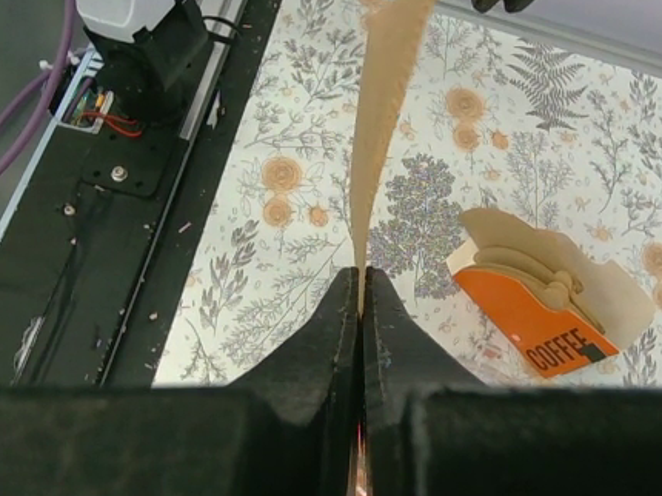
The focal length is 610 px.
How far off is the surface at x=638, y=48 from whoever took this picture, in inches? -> I'd say 29.4 in.
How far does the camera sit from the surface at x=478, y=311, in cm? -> The depth is 57.5 cm.
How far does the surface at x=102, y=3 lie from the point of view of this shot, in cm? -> I'd say 43.4 cm.
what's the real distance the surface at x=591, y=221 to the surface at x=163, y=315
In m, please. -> Straight line: 0.440 m.
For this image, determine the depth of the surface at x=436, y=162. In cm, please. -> Roughly 62.4 cm.
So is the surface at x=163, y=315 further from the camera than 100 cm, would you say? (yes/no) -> no
